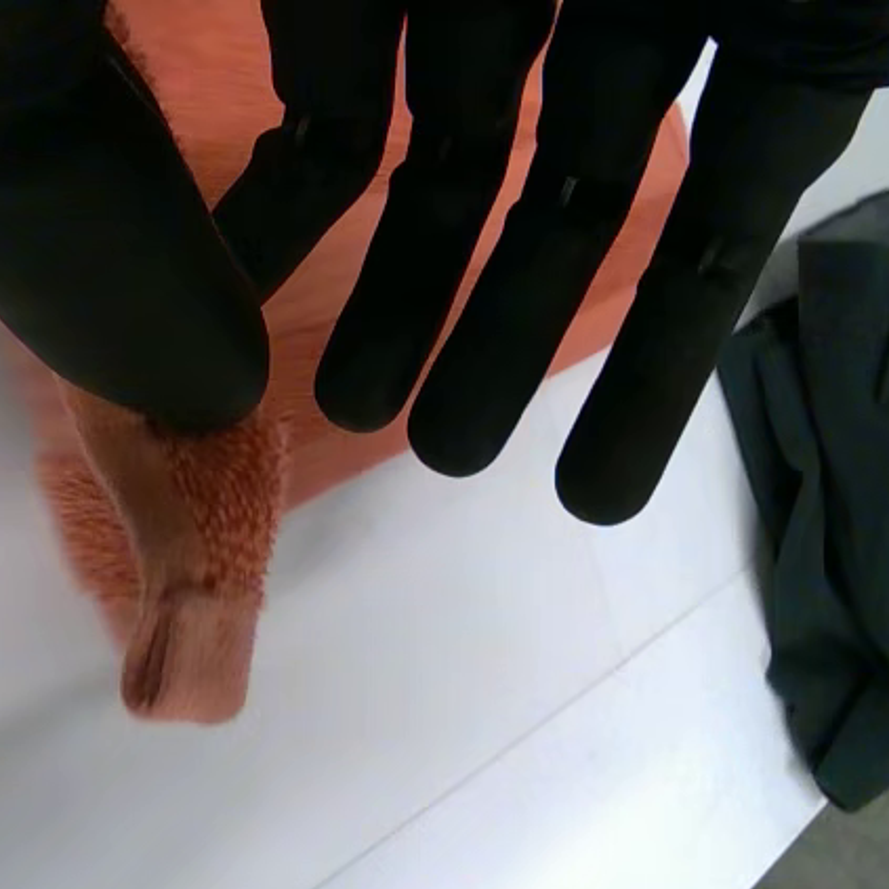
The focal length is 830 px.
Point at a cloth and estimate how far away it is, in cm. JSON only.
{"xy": [831, 377], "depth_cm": 30.3}
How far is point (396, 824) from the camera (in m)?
0.253
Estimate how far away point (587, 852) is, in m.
0.296
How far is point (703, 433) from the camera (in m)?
0.337
